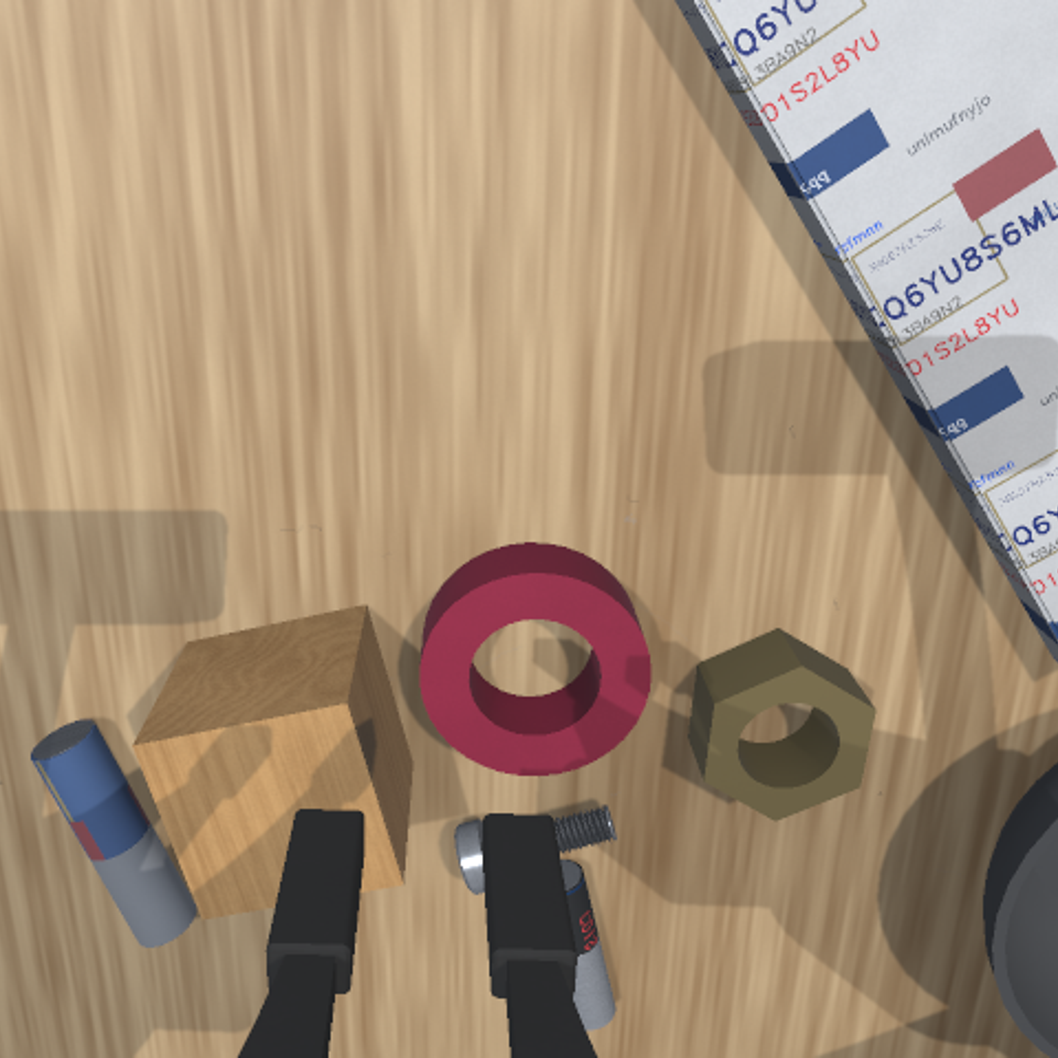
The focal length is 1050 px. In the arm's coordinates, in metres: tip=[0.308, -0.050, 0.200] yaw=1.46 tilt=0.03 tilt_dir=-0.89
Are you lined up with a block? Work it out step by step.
Block: pixel (276, 754)
Spot straight below the gripper: (441, 511)
Error right in the picture ≈ -0.034 m
Error up in the picture ≈ -0.040 m
Picture right, in the arm's axes = (cos(yaw), sin(yaw)) = (cos(1.46), sin(1.46)) = (0.111, 0.994)
Picture up, in the arm's axes = (-sin(yaw), cos(yaw)) = (-0.994, 0.111)
Move = error right × picture right + error up × picture up = -0.034 × (0.111, 0.994) + (-0.040) × (-0.994, 0.111) = (0.036, -0.038) m
New position = tip + move = (0.308, -0.050) + (0.036, -0.038) = (0.344, -0.088) m
Distance to move = √(0.036² + (-0.038)²) = 0.052 m
Lined up (within 0.02 m)? 0.052 ≥ 0.02, so no
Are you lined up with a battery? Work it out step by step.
Battery: pixel (115, 832)
Spot straight below the gripper: (441, 511)
Error right in the picture ≈ -0.084 m
Error up in the picture ≈ -0.088 m
Picture right, in the arm's axes = (cos(yaw), sin(yaw)) = (cos(1.46), sin(1.46)) = (0.111, 0.994)
Picture up, in the arm's axes = (-sin(yaw), cos(yaw)) = (-0.994, 0.111)
Move = error right × picture right + error up × picture up = -0.084 × (0.111, 0.994) + (-0.088) × (-0.994, 0.111) = (0.078, -0.093) m
New position = tip + move = (0.308, -0.050) + (0.078, -0.093) = (0.386, -0.143) m
Distance to move = √(0.078² + (-0.093)²) = 0.121 m
Lined up (within 0.02 m)? 0.121 ≥ 0.02, so no
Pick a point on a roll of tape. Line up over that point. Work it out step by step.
Roll of tape: pixel (549, 717)
Spot straight below the gripper: (441, 511)
Error right in the picture ≈ 0.030 m
Error up in the picture ≈ -0.050 m
Picture right, in the arm's axes = (cos(yaw), sin(yaw)) = (cos(1.46), sin(1.46)) = (0.111, 0.994)
Picture up, in the arm's axes = (-sin(yaw), cos(yaw)) = (-0.994, 0.111)
Move = error right × picture right + error up × picture up = 0.030 × (0.111, 0.994) + (-0.050) × (-0.994, 0.111) = (0.053, 0.024) m
New position = tip + move = (0.308, -0.050) + (0.053, 0.024) = (0.361, -0.026) m
Distance to move = √(0.053² + 0.024²) = 0.058 m
Lined up already (within 0.02 m)? 0.058 ≥ 0.02, so no
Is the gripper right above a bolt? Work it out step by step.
Bolt: pixel (567, 834)
Spot straight below the gripper: (441, 511)
Error right in the picture ≈ 0.037 m
Error up in the picture ≈ -0.085 m
Picture right, in the arm's axes = (cos(yaw), sin(yaw)) = (cos(1.46), sin(1.46)) = (0.111, 0.994)
Picture up, in the arm's axes = (-sin(yaw), cos(yaw)) = (-0.994, 0.111)
Move = error right × picture right + error up × picture up = 0.037 × (0.111, 0.994) + (-0.085) × (-0.994, 0.111) = (0.089, 0.027) m
New position = tip + move = (0.308, -0.050) + (0.089, 0.027) = (0.397, -0.023) m
Distance to move = √(0.089² + 0.027²) = 0.093 m
Lined up (within 0.02 m)? 0.093 ≥ 0.02, so no
